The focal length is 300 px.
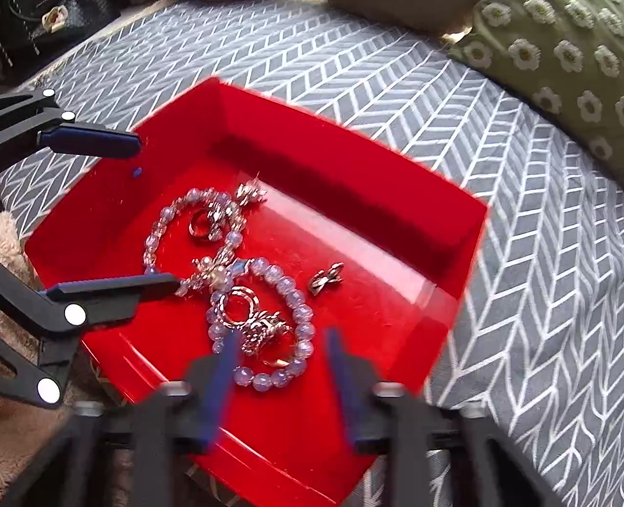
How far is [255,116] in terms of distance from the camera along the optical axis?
19.5cm

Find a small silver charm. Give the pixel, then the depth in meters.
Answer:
[325,277], 0.168 meters

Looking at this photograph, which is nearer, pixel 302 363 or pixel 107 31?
pixel 302 363

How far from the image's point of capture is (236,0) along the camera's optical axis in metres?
0.432

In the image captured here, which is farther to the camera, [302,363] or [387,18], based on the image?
[387,18]

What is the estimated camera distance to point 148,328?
15.2 cm

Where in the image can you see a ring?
(200, 226)

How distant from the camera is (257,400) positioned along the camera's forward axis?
0.460ft

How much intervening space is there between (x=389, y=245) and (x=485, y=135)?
0.614ft

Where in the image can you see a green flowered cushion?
(573, 44)

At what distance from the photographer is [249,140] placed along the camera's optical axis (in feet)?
0.708

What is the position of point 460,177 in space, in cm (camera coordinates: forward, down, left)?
(22.2, -6.3, -12.5)

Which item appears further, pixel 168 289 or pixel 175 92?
pixel 175 92

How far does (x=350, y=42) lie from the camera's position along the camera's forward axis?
1.080 ft

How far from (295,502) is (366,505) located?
0.150 ft

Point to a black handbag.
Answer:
(48,14)

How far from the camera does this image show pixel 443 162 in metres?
0.227

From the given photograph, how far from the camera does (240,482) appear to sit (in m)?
0.090

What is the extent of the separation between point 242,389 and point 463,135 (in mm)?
282

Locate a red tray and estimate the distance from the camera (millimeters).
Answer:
[379, 175], 173 millimeters

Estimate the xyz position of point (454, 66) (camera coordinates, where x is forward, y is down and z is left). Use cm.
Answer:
(31.5, -25.2, -20.2)

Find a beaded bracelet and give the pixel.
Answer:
(160,234)

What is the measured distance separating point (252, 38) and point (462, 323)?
0.412 metres
